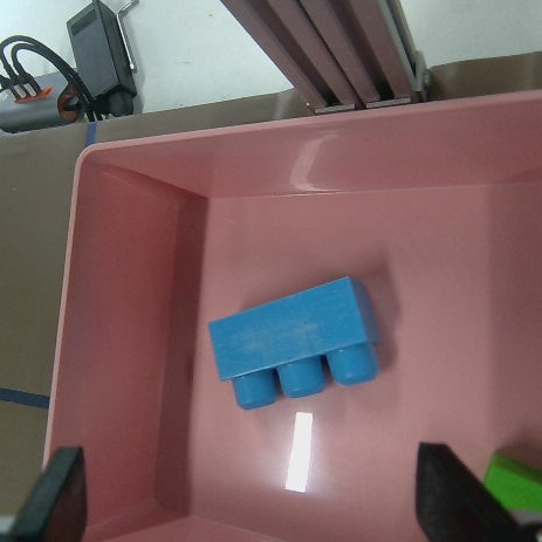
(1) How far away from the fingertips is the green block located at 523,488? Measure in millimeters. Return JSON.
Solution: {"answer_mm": 177}
